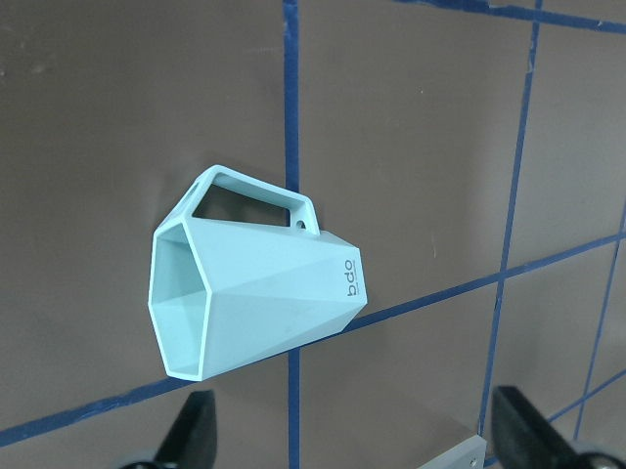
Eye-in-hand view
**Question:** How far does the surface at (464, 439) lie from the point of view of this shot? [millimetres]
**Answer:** 492 mm

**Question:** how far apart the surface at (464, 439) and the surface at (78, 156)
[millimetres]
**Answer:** 468 mm

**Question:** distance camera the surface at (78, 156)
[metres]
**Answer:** 0.218 m

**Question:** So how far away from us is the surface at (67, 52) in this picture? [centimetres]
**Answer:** 20.5 cm

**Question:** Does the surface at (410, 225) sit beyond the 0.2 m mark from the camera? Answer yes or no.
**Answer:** yes

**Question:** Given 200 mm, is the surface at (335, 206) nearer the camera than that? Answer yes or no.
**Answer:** no

